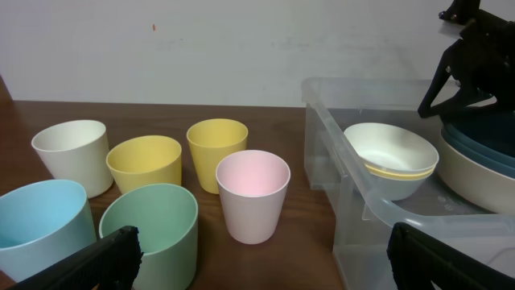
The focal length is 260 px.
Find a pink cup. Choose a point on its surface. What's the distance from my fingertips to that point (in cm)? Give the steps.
Where the fingertips would meet: pixel (256, 238), depth: about 9.5 cm
Pink cup: pixel (253, 170), depth: about 30.4 cm
Forward = object depth - fingertip depth = 30.4 - 9.5 = 20.9 cm
Right of the fingertips: about -0.6 cm
Down from the fingertips: about -0.5 cm
Total distance = sqrt(forward^2 + right^2 + down^2) = sqrt(20.9^2 + (-0.6)^2 + (-0.5)^2) = 20.9 cm
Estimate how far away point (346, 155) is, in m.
0.21
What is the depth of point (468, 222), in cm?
14.9
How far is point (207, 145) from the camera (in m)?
0.36
